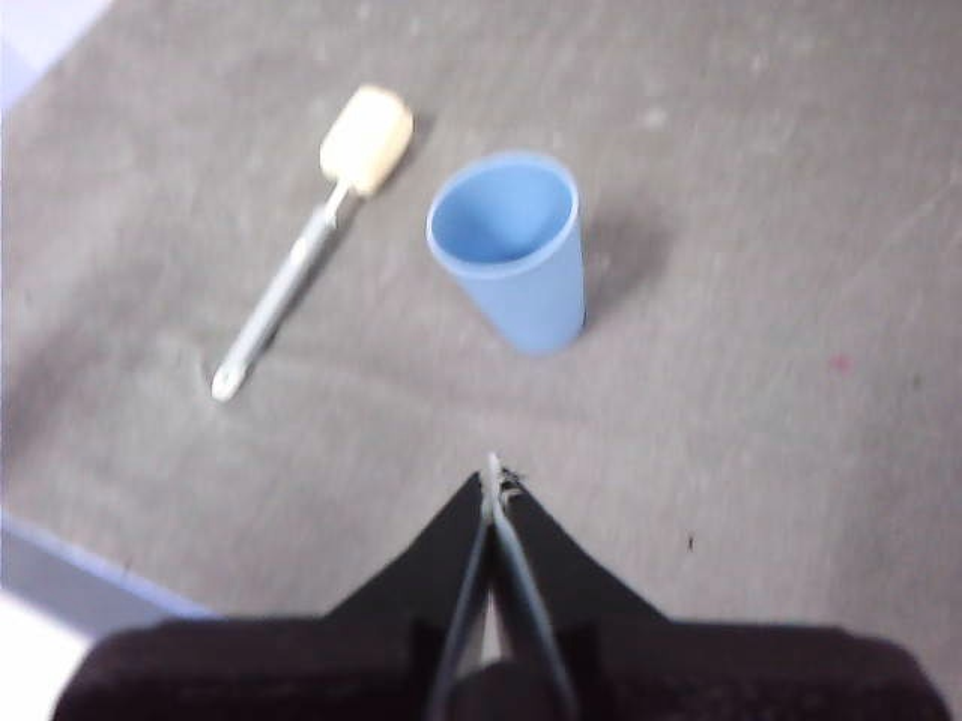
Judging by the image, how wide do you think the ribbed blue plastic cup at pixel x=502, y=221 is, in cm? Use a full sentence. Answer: For the ribbed blue plastic cup at pixel x=502, y=221, the width is 7.5 cm.
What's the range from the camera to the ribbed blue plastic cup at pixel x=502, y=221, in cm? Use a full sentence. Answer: The depth of the ribbed blue plastic cup at pixel x=502, y=221 is 40.8 cm.
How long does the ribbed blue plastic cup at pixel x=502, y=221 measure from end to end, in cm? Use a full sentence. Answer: The real-world length of the ribbed blue plastic cup at pixel x=502, y=221 comes to approximately 11.0 cm.
